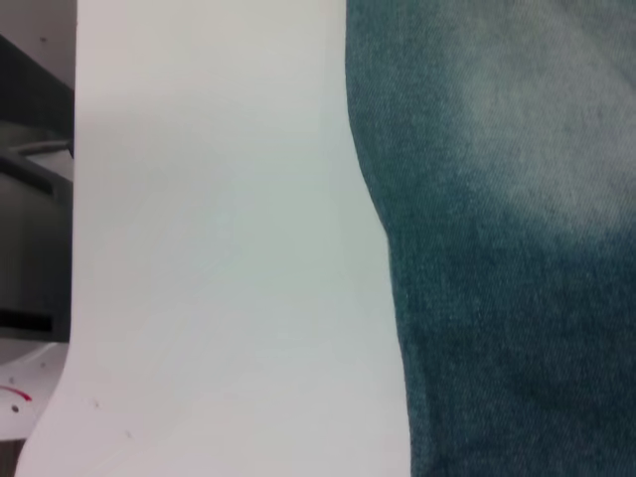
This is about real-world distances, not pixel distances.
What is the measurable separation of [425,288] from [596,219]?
60mm

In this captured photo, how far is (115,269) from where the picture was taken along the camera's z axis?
24.6cm

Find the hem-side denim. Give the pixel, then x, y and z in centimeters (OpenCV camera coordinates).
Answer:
(506, 239), at (6.2, 0.0, 20.5)

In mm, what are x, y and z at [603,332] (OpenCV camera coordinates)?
(89, 30, 194)

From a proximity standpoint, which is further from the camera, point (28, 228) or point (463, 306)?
point (28, 228)

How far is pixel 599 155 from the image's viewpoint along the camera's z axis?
0.672 ft

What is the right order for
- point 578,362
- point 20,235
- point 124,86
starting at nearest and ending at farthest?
point 578,362 → point 124,86 → point 20,235

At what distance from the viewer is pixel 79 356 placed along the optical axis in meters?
0.242

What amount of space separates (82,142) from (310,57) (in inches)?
4.16

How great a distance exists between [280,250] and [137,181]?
71 millimetres

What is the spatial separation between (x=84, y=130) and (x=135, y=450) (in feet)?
0.447

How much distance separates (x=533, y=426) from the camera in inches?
7.57

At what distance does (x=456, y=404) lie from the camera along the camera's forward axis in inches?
7.78

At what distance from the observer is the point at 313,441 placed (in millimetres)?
213

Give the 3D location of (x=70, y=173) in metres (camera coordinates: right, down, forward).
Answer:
(-0.264, -0.069, 0.630)

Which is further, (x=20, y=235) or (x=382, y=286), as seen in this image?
(x=20, y=235)

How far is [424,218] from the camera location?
8.44 inches

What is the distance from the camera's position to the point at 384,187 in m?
0.223
